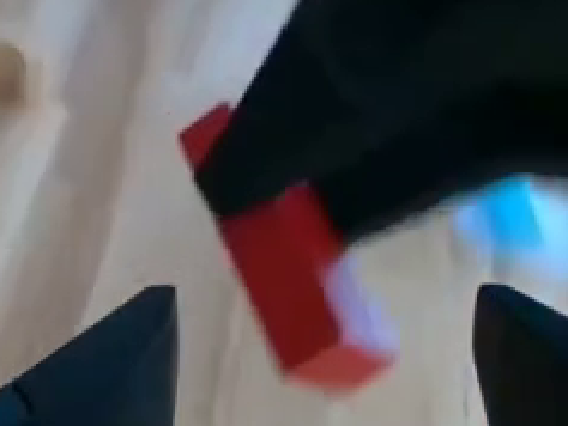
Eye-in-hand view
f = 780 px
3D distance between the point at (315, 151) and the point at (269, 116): 1.2 centimetres.
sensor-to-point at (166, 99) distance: 45.4 centimetres.
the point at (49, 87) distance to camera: 43.0 centimetres.
